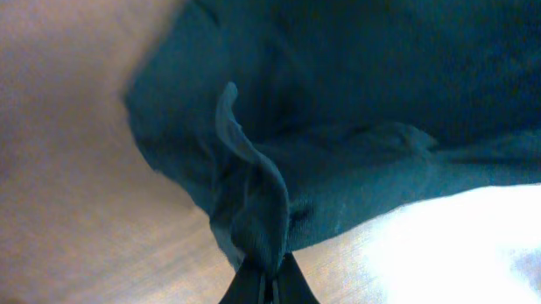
The spot at pixel [133, 23] appears at a camera distance of 0.282 m.
The spot at pixel [83, 60] appears at a camera distance of 0.275 m.
The spot at pixel [361, 63] appears at a camera distance of 0.296 m.
The spot at pixel [142, 144] appears at a camera distance of 0.281 m.
The spot at pixel [478, 117] appears at a camera distance of 0.295 m.
The spot at pixel [476, 44] appears at a camera distance of 0.299 m.
Measured point to point, the spot at pixel [142, 144] and the spot at pixel [83, 60] are 0.098 m apart.
